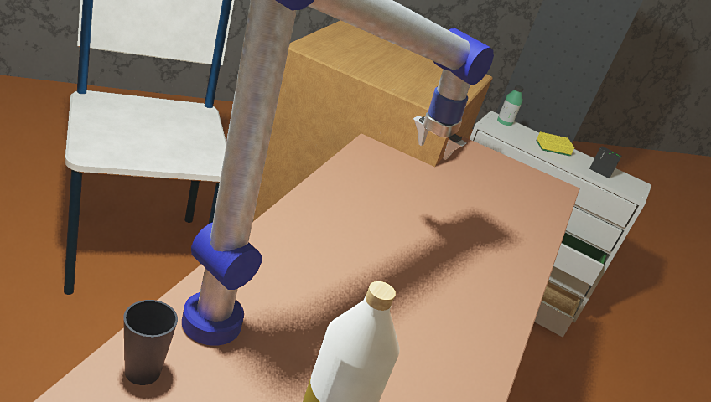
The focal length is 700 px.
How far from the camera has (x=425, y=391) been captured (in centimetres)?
109.5

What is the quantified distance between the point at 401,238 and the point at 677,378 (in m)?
1.586

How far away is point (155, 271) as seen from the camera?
222.2 centimetres

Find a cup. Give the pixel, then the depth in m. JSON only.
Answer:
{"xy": [143, 347], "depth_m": 0.910}

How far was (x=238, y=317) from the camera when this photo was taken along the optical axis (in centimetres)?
106.8

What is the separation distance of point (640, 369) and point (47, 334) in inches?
76.63

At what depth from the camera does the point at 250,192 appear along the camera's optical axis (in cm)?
92.8

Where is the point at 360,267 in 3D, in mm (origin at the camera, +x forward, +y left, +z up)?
(1315, -10, -125)

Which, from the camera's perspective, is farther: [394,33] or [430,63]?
[430,63]

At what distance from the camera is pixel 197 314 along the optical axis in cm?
105.1

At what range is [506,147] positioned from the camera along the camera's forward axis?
8.067 feet

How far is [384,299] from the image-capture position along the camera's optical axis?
75.6 cm

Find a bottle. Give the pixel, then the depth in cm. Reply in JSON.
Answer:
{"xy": [357, 352], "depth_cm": 77.1}

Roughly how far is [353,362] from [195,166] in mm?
1275

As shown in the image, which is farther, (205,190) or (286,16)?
(205,190)

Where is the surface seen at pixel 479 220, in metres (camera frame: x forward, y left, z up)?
(1.577, -0.279, -0.044)

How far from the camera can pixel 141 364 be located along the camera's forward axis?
93.3 centimetres

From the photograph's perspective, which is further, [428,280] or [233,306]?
[428,280]

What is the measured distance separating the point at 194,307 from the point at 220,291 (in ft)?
0.236
